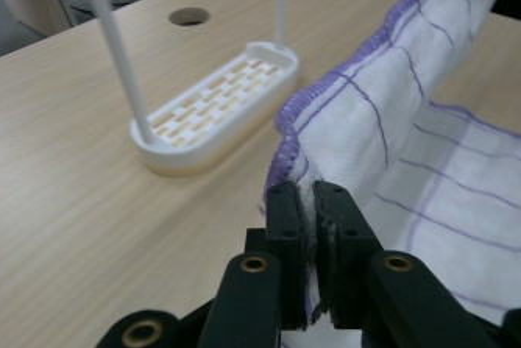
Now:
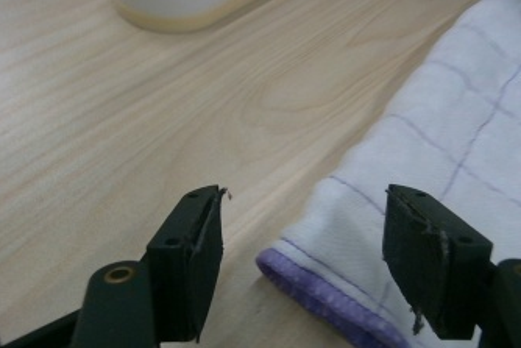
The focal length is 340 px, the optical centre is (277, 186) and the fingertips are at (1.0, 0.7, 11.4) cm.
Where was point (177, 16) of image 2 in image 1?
[188, 165]
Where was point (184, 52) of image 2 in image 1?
[194, 191]
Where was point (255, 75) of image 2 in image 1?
[247, 203]
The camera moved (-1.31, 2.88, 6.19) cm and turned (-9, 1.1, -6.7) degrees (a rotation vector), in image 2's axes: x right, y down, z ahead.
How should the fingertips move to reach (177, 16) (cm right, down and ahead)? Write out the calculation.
In image 1: (188, 165)
Lens distortion: small
Without the rotation = (188, 165) rotated by (9, -1.1, 6.7) degrees = (185, 99)
Parallax in y = 99 - 16 = 83 px
Pixels from centre = 99 - 186 = -87 px
Depth = (focal length × move down - pixels from centre × move ahead) / parallax = (340 × 2.88 - (-87) × 6.19) / 83 = (979.2 - (-538.53)) / 83 = 1517.73 / 83 = 18.3 cm
Right of the camera = (x - centre x) × depth / focal length = (177 - 277) × 18.3 / 340 = -5.4 cm
Down from the camera = (y - centre y) × depth / focal length = (16 - 186) × 18.3 / 340 = -9.2 cm
From the fingertips = (right, down, depth) - fingertips = (-5.4, -9.2, 18.3) - (1.0, 0.7, 11.4) = (-6.4, -9.9, 6.9) cm
Is that point where the fingertips would close? no
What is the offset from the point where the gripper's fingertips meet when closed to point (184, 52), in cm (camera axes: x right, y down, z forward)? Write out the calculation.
In image 1: (194, 191)
Lens distortion: small
Without the rotation = (194, 191) rotated by (9, -1.1, 6.7) degrees = (189, 127)
Parallax in y = 127 - 52 = 75 px
Pixels from centre = 127 - 186 = -59 px
Depth = (focal length × move down - pixels from centre × move ahead) / parallax = (340 × 2.88 - (-59) × 6.19) / 75 = (979.2 - (-365.21)) / 75 = 1344.41 / 75 = 17.9 cm
Right of the camera = (x - centre x) × depth / focal length = (184 - 277) × 17.9 / 340 = -4.9 cm
Down from the camera = (y - centre y) × depth / focal length = (52 - 186) × 17.9 / 340 = -7.1 cm
From the fingertips = (right, down, depth) - fingertips = (-4.9, -7.1, 17.9) - (1.0, 0.7, 11.4) = (-5.9, -7.8, 6.5) cm
Is that point where the fingertips would close? no
